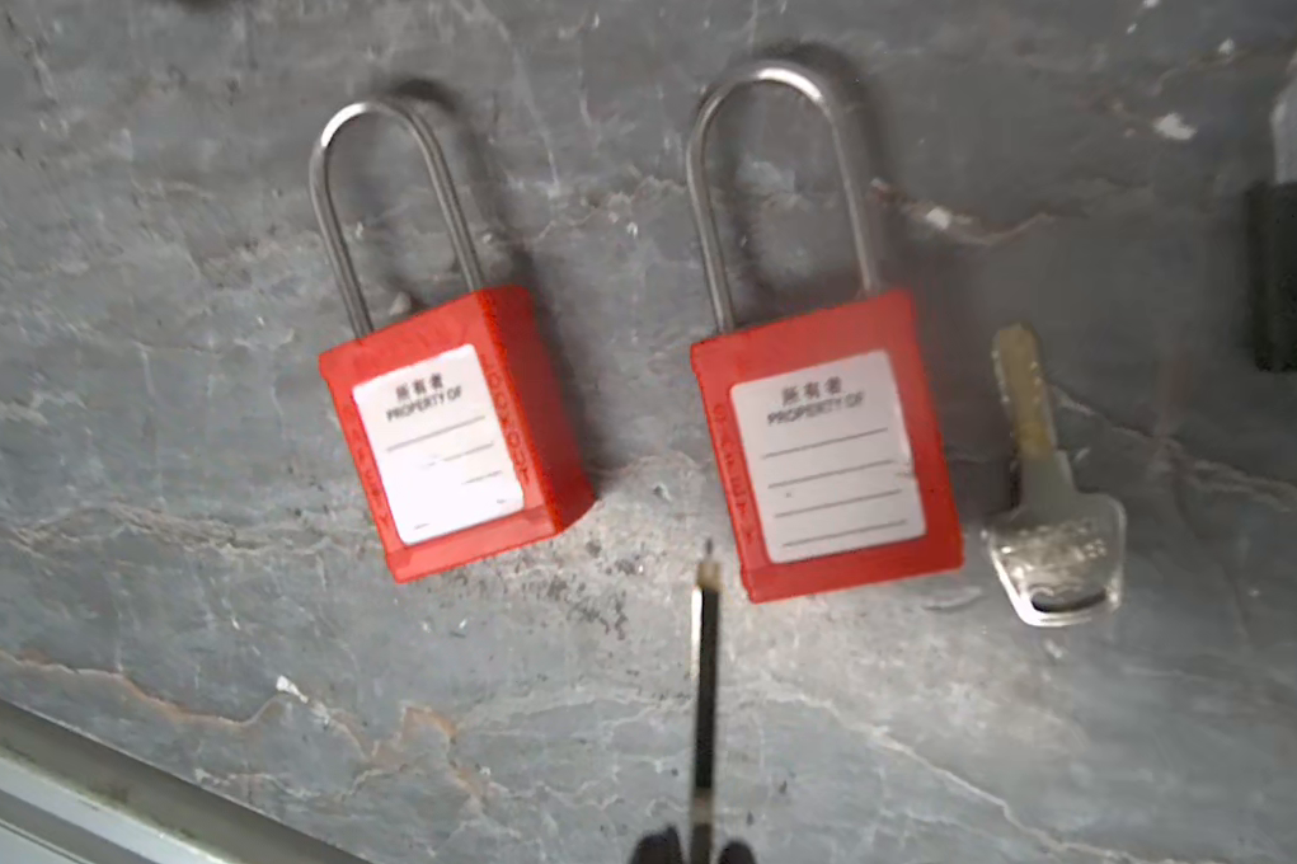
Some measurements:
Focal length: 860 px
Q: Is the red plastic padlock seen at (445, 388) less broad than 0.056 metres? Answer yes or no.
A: yes
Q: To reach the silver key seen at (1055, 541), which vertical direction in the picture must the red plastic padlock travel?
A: down
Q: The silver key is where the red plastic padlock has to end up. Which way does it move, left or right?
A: right
